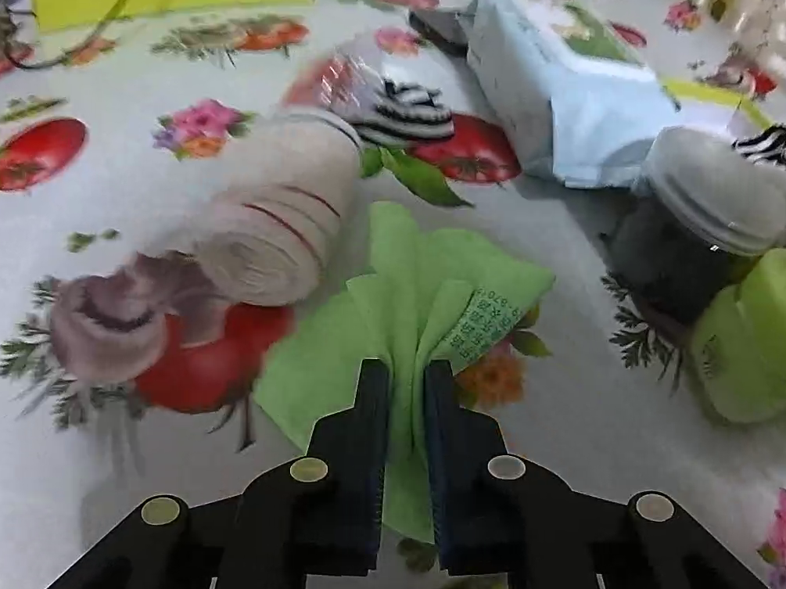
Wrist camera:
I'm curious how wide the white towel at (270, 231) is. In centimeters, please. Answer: Approx. 4.2 centimeters
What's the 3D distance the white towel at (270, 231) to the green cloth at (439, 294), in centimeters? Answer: Approx. 5.4 centimeters
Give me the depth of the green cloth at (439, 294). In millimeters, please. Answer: Approx. 137 millimeters
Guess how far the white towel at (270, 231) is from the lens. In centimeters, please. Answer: Approx. 14.3 centimeters
